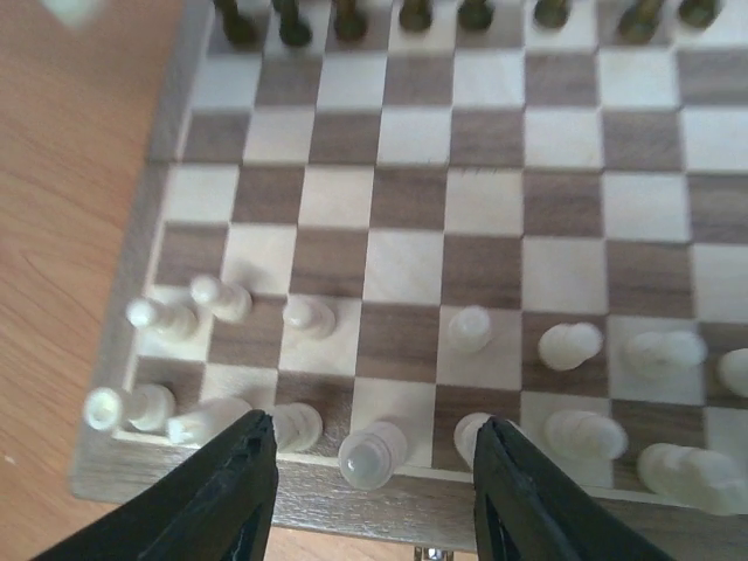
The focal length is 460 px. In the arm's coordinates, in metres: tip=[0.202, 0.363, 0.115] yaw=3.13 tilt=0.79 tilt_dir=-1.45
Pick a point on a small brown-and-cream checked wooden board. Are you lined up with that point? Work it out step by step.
Small brown-and-cream checked wooden board: pixel (544, 178)
Where the gripper would land if lowered vertically: (411, 427)
Offset right in the picture ~ 0.057 m
Offset up in the picture ~ 0.095 m
Picture right, in the arm's axes = (cos(yaw), sin(yaw)) = (cos(3.13), sin(3.13)) = (-1.000, 0.012)
Picture up, in the arm's axes = (-sin(yaw), cos(yaw)) = (-0.012, -1.000)
Move = offset right * picture right + offset up * picture up = 0.057 * (-1.000, 0.012) + 0.095 * (-0.012, -1.000) = (-0.058, -0.094) m
New position = tip + move = (0.202, 0.363) + (-0.058, -0.094) = (0.144, 0.269) m
Distance to move = sqrt((-0.058)**2 + (-0.094)**2) = 0.110 m
Lined up (within 0.02 m)? 0.110 >= 0.02, so no
